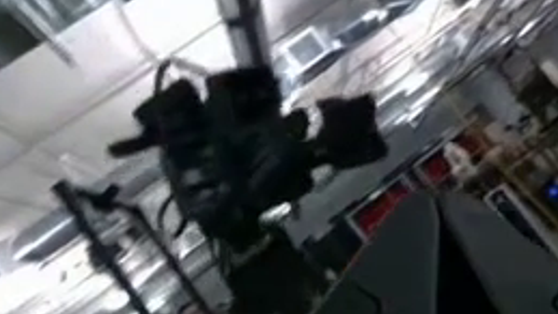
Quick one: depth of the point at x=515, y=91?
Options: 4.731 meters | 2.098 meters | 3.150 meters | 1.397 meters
4.731 meters
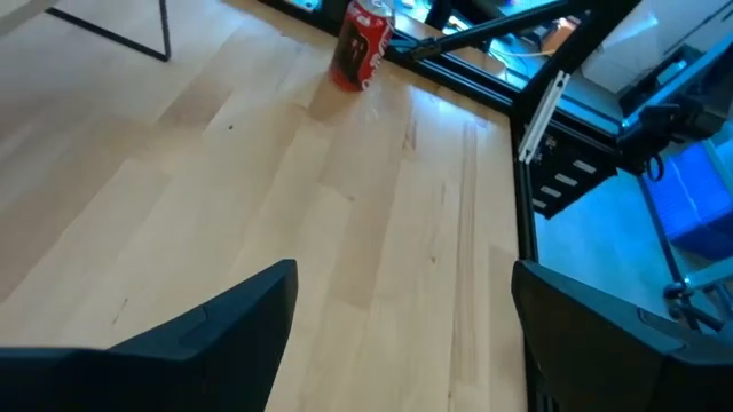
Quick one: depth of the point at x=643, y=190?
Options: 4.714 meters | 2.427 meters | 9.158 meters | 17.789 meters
2.427 meters
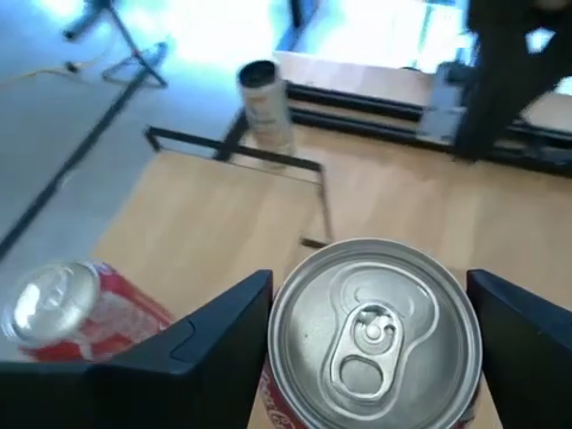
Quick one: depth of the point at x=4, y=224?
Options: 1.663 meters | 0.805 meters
1.663 meters
